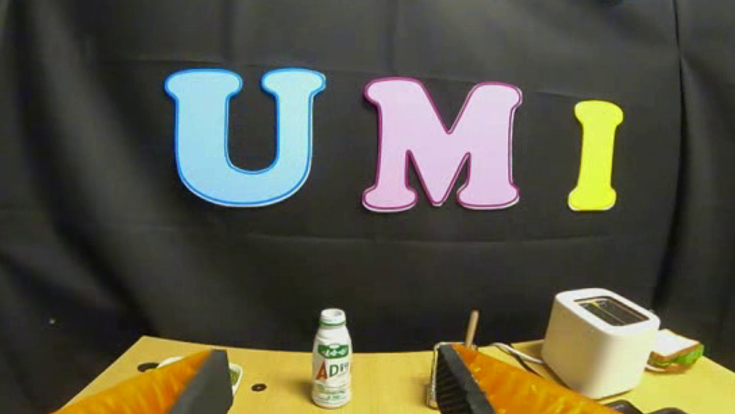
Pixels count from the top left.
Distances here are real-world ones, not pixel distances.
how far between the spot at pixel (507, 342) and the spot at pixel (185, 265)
Measured in 3D, the distance from the spot at pixel (507, 342) to the spot at pixel (185, 265) is 77.8 cm.
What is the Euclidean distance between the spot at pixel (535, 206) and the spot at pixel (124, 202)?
In the real scene, the spot at pixel (535, 206) and the spot at pixel (124, 202) are separated by 91.4 cm, point to point.
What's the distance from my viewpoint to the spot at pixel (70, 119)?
Measured from the camera, the spot at pixel (70, 119) is 76.4 cm away.
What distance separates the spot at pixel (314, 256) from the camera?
The spot at pixel (314, 256) lies at roughly 90.1 cm from the camera.
